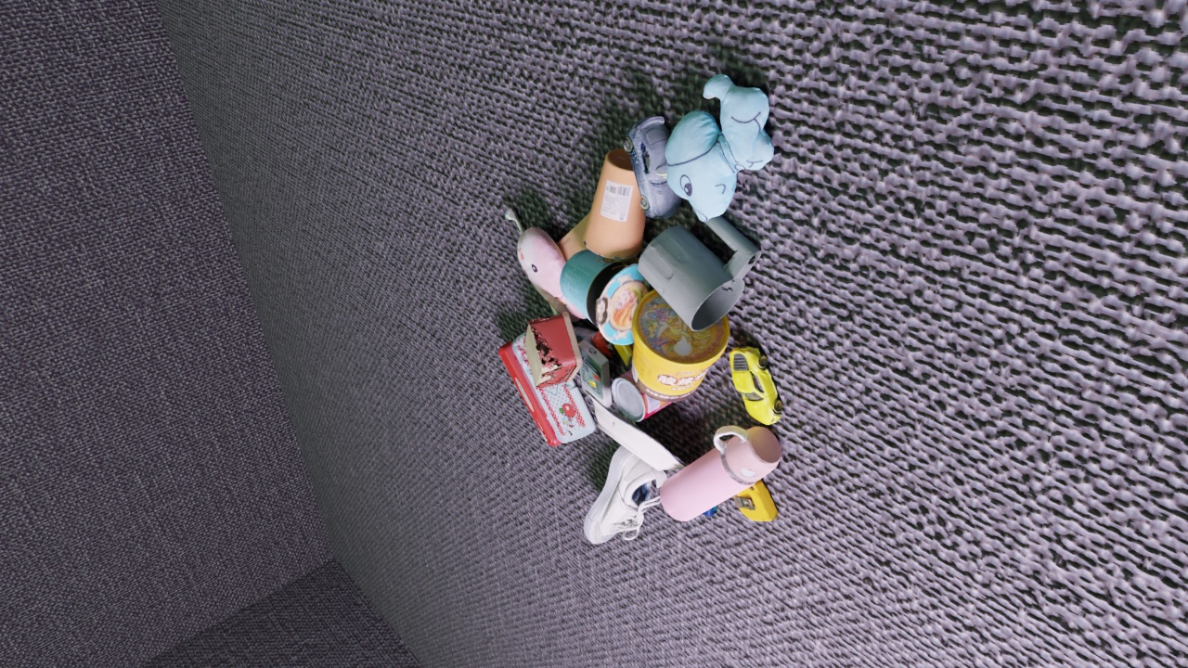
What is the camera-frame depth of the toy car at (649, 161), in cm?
100.2
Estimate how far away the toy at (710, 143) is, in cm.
92.5
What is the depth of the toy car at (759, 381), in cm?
103.9
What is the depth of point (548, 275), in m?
1.25
